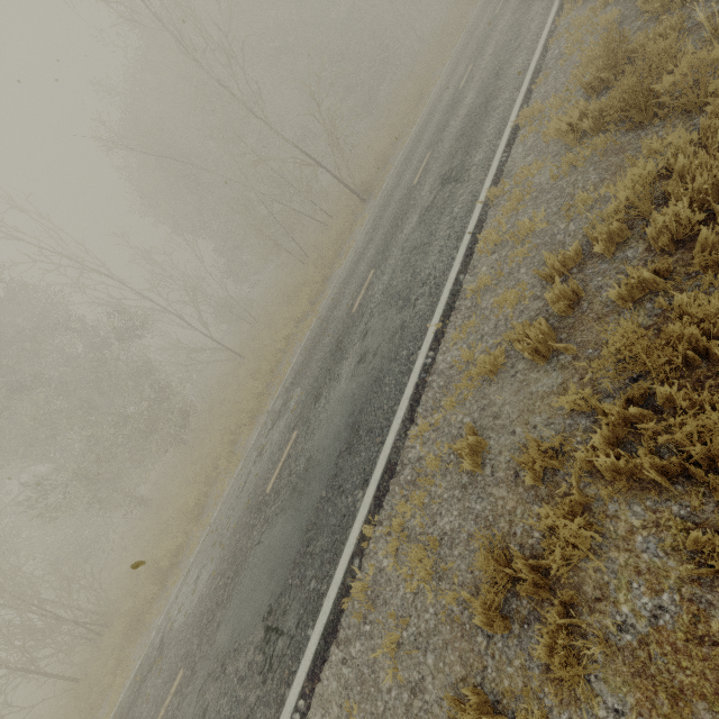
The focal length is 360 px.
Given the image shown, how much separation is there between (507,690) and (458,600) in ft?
2.52

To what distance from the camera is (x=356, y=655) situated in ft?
13.8

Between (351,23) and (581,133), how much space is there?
111ft

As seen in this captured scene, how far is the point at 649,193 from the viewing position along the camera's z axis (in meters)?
4.04

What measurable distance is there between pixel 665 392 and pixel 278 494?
6824 millimetres

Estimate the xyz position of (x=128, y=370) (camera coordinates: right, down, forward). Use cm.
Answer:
(-1284, 59, 2000)

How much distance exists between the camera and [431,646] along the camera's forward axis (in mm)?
3559

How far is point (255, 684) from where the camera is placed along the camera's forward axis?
5.09 m

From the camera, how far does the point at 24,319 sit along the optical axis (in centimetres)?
1884

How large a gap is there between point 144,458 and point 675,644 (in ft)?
84.2

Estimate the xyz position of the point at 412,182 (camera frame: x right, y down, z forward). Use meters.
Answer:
(1.73, -5.74, 11.67)

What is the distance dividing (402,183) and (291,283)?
10.9 m

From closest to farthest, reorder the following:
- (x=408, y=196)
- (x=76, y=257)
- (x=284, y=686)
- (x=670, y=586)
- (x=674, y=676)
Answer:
(x=674, y=676)
(x=670, y=586)
(x=284, y=686)
(x=408, y=196)
(x=76, y=257)

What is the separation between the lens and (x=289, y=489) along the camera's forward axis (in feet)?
24.0

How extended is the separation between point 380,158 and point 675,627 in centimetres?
2071

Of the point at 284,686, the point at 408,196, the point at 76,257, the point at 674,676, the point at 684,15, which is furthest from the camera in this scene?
the point at 76,257

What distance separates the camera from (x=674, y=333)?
113 inches

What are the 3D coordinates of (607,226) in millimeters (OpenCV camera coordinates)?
(2837, -1525, 4117)

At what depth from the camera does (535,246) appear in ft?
17.8

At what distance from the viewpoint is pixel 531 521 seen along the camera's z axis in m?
2.84

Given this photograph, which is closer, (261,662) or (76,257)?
(261,662)

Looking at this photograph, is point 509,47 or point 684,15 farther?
point 509,47

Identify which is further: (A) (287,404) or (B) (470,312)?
(A) (287,404)
